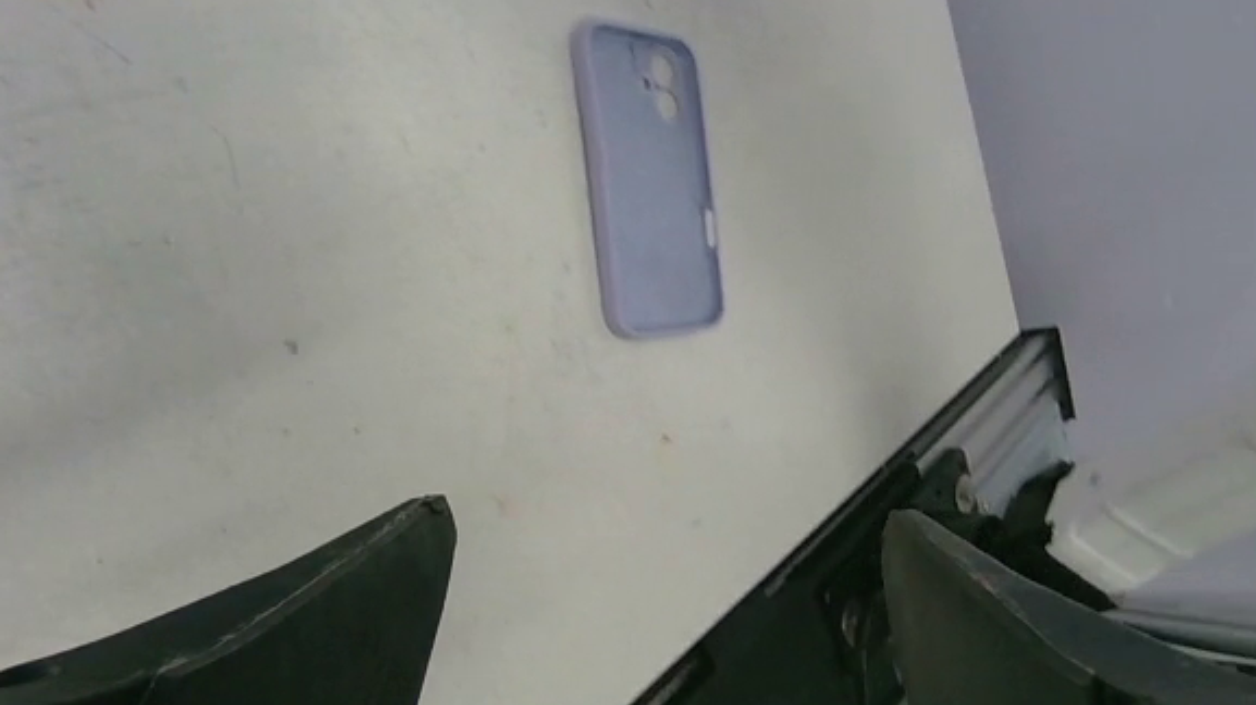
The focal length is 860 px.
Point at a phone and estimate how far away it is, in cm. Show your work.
Position in the image: (636, 77)
Opposite edges: (630, 29), (667, 333)
Size in pixels = √((667 − 630)² + (333 − 29)²) = 306 px
Actual size ≈ 15.2 cm
Distance from the camera = focal length × actual size / size in pixels = 860 × 15.2 / 306 = 42.7 cm
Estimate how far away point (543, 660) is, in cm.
38.9
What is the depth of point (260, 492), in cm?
30.2
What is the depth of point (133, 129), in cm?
27.5
